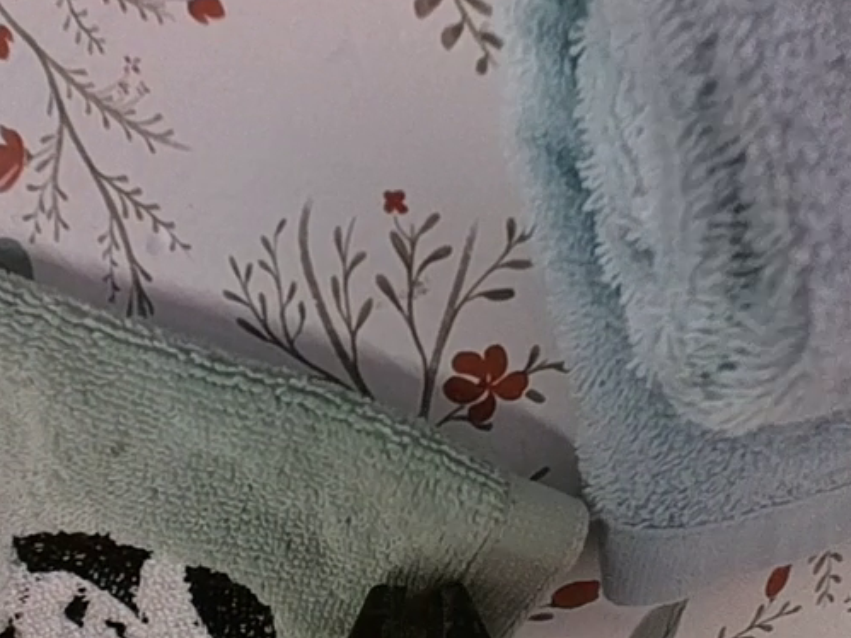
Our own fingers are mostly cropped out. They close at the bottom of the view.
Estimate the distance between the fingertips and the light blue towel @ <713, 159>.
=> 85 millimetres.
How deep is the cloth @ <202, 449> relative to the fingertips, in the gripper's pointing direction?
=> 9 millimetres.
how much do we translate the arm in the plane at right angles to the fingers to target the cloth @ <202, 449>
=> Left: 35 millimetres, up: 28 millimetres.
